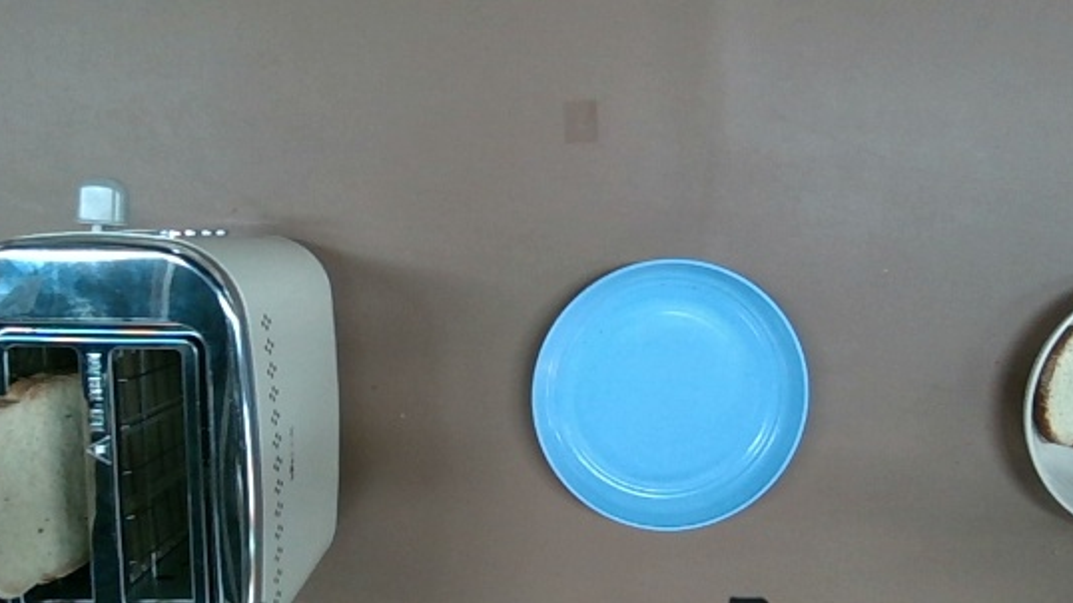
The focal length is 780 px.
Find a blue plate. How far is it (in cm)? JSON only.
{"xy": [673, 368], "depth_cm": 56.8}
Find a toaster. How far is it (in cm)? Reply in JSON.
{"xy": [194, 332], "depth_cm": 38.3}
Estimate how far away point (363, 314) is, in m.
0.565
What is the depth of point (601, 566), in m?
0.593
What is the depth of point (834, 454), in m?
0.585
